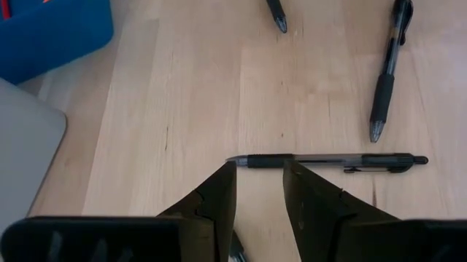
**Question:** So is the black pen @ x=401, y=21 left of the fingers, or right of them? Return JSON.
**Answer:** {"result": "right"}

**Question:** Along the viewing direction, how far away is the black pen @ x=401, y=21? (in cm) Return JSON.
**Answer:** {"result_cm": 19.4}

**Question:** To get the black pen @ x=401, y=21 straight ahead of the gripper, up or down in its camera view? Return JSON.
**Answer:** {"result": "up"}

